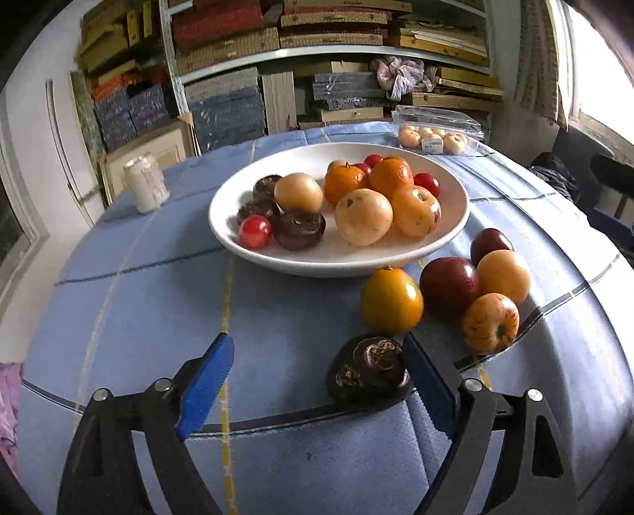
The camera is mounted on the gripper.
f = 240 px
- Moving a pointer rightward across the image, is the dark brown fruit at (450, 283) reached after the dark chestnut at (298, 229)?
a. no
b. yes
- b
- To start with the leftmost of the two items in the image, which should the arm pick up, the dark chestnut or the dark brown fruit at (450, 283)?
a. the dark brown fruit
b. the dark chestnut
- b
